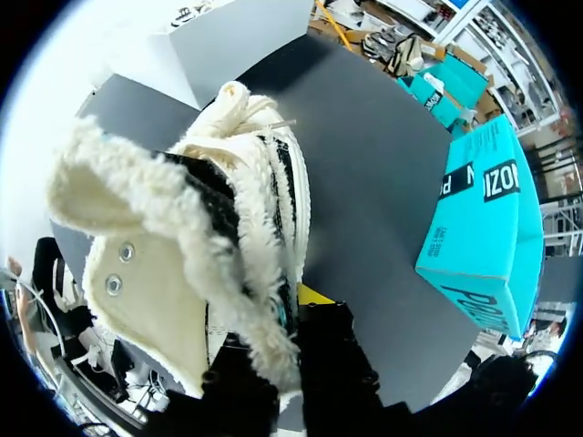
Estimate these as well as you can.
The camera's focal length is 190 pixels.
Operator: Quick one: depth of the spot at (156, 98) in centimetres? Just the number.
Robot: 21.5
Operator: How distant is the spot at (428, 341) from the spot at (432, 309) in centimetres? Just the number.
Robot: 7.3
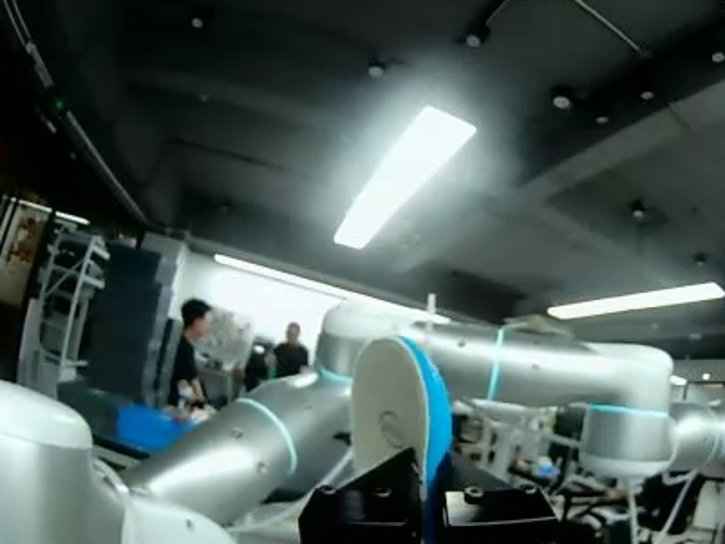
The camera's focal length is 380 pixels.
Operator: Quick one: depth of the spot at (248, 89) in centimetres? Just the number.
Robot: 266.1
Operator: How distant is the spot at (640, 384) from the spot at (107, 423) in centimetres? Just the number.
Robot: 167.8
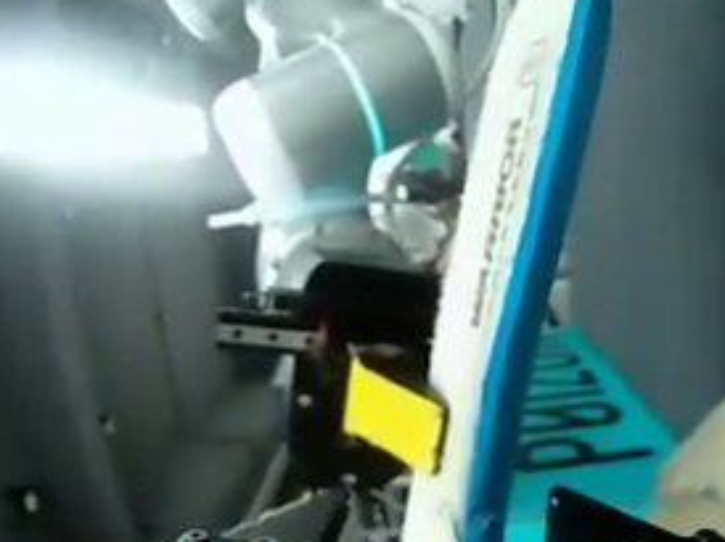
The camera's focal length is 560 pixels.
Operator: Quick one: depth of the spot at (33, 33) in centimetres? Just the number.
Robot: 237.5
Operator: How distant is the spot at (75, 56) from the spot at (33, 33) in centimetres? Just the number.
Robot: 41.5
